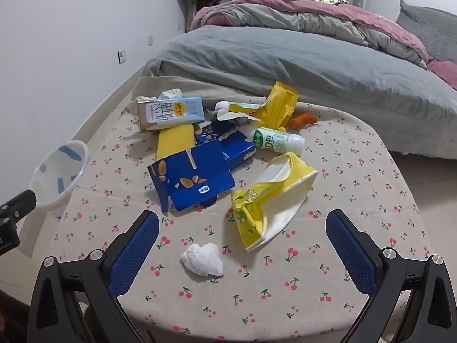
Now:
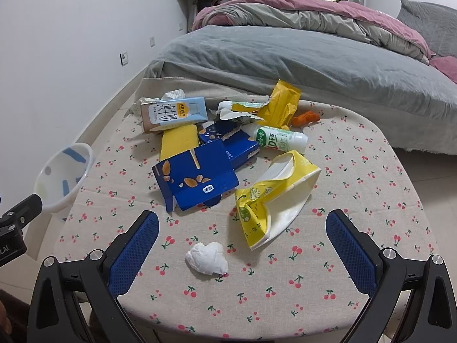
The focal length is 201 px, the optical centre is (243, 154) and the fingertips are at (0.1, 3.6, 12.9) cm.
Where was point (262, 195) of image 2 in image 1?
[259, 196]
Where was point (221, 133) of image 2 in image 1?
[218, 133]
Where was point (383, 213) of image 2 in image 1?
[379, 216]
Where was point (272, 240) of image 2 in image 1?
[268, 242]
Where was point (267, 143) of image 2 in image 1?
[264, 144]
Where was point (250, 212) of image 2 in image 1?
[247, 213]
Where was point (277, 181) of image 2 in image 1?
[274, 183]
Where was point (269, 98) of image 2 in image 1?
[266, 100]
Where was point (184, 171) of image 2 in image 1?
[180, 171]
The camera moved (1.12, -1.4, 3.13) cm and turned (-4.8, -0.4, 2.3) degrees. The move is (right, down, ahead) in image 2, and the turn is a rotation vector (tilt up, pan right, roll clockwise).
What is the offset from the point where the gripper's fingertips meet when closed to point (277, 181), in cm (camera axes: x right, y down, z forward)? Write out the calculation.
Same point in image 1: (274, 183)
Lens distortion: small
With the camera's turn undone = (274, 183) rotated by (4.8, 0.4, -2.3) degrees = (276, 165)
Disparity in y = 165 - 181 = -16 px
Pixels from centre = 165 - 154 = 11 px
Depth = (focal length * move down - pixels from centre * move ahead) / disparity = (201 * (-1.4) - 11 * 3.13) / (-16) = (-281.4 - 34.43) / (-16) = -315.83 / (-16) = 19.7 cm
Right of the camera = (x - centre x) * depth / focal length = (277 - 243) * 19.7 / 201 = 3.3 cm
Down from the camera = (y - centre y) * depth / focal length = (181 - 154) * 19.7 / 201 = 2.6 cm
Offset = (right, down, depth) - fingertips = (3.3, 2.6, 19.7) - (0.1, 3.6, 12.9) = (3.2, -1.0, 6.8) cm
Between the fingers? no
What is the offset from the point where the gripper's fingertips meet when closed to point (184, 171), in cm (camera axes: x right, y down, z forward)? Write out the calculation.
Same point in image 1: (180, 171)
Lens distortion: too large to triangulate
Depth ~ 24.7 cm
Right of the camera ~ -7.6 cm
Down from the camera ~ 2.2 cm
Offset = (right, down, depth) - fingertips = (-7.6, 2.2, 24.7) - (0.1, 3.6, 12.9) = (-7.7, -1.4, 11.8) cm
Between the fingers? no
